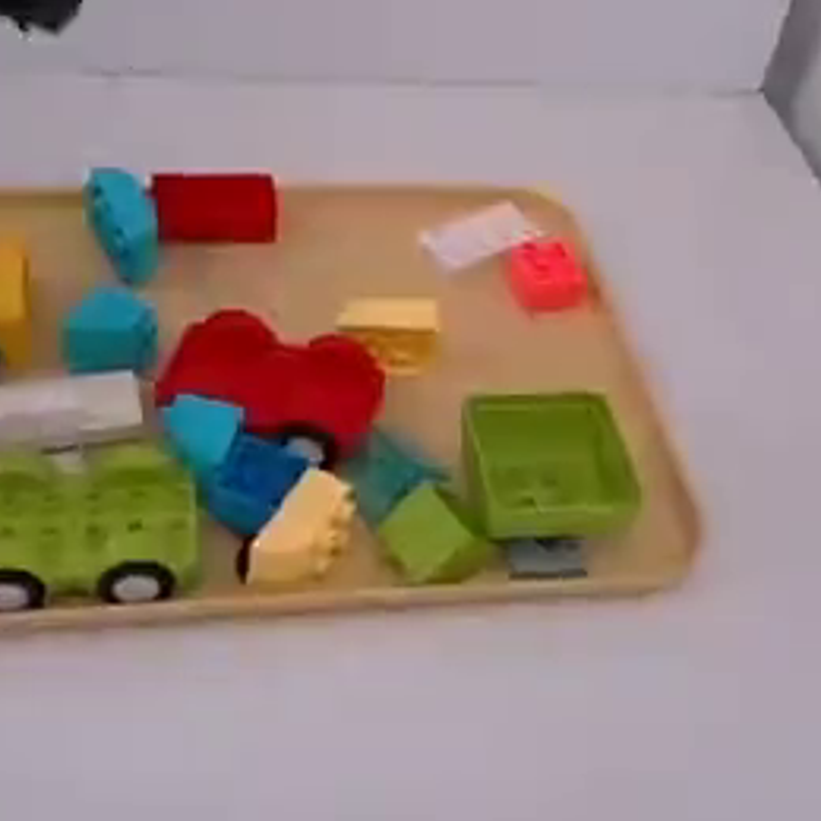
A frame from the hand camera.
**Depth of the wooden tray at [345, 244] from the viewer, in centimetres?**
Around 66.2 centimetres.

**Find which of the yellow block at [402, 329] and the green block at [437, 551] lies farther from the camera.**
The yellow block.

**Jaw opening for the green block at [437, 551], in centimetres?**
Around 3.8 centimetres.

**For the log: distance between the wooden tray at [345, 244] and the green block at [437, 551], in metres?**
Around 0.217 metres.

